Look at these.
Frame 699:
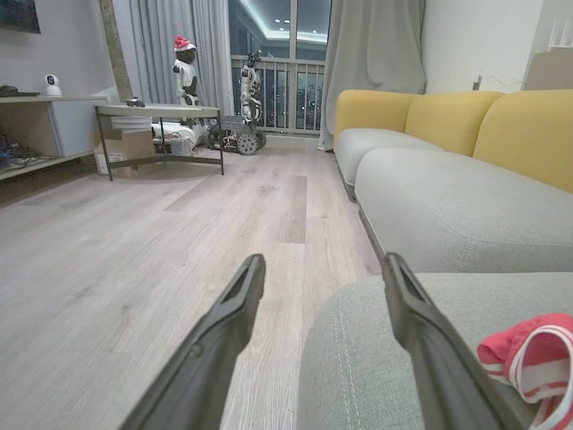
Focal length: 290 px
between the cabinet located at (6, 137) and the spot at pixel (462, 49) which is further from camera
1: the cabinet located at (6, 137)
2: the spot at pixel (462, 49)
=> 2: the spot at pixel (462, 49)
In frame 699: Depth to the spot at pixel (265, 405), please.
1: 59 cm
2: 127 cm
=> 1: 59 cm
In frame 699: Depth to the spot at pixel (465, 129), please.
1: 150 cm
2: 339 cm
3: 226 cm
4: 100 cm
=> 1: 150 cm
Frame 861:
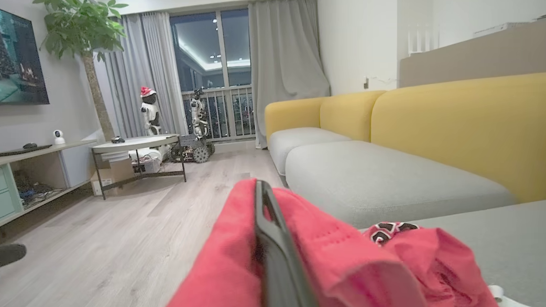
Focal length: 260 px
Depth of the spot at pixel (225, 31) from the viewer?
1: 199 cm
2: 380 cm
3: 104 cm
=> 2: 380 cm
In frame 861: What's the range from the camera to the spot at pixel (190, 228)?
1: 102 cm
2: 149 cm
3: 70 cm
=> 2: 149 cm
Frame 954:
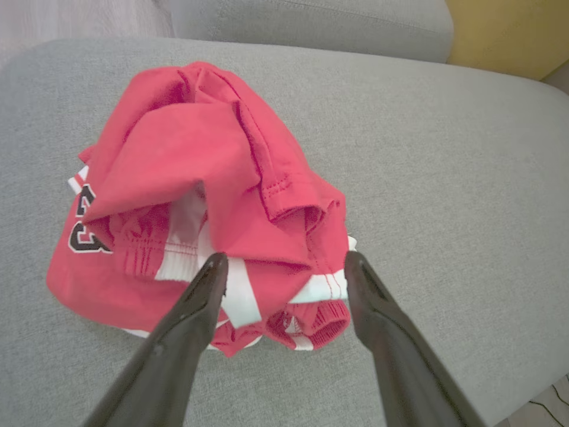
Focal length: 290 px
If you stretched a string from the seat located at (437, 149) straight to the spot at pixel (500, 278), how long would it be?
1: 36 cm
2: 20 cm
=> 2: 20 cm
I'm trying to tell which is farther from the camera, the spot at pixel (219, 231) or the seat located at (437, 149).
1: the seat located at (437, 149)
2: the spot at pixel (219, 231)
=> 1: the seat located at (437, 149)
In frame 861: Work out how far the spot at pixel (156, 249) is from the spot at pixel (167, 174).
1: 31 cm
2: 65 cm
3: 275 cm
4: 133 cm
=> 4: 133 cm
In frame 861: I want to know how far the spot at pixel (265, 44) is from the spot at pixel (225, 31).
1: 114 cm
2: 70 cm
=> 2: 70 cm
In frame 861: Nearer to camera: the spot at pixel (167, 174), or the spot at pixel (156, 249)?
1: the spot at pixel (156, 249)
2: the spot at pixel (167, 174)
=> 1: the spot at pixel (156, 249)
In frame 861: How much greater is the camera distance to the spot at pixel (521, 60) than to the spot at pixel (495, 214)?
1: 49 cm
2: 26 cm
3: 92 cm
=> 1: 49 cm
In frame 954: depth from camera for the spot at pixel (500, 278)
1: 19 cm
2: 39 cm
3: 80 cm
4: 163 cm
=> 2: 39 cm
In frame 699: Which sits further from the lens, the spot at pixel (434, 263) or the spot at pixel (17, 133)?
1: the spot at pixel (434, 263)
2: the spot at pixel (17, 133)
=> 2: the spot at pixel (17, 133)
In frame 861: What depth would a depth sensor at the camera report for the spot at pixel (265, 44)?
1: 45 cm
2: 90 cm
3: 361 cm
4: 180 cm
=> 3: 361 cm
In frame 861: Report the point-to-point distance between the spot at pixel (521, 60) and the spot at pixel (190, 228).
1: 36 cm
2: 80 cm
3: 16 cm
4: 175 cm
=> 4: 175 cm
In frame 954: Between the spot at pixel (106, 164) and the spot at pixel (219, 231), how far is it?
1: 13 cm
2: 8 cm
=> 2: 8 cm
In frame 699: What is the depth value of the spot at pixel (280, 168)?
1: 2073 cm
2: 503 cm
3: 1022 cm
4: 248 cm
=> 4: 248 cm
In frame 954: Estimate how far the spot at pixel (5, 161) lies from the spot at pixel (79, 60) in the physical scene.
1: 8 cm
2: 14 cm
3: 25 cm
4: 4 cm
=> 2: 14 cm
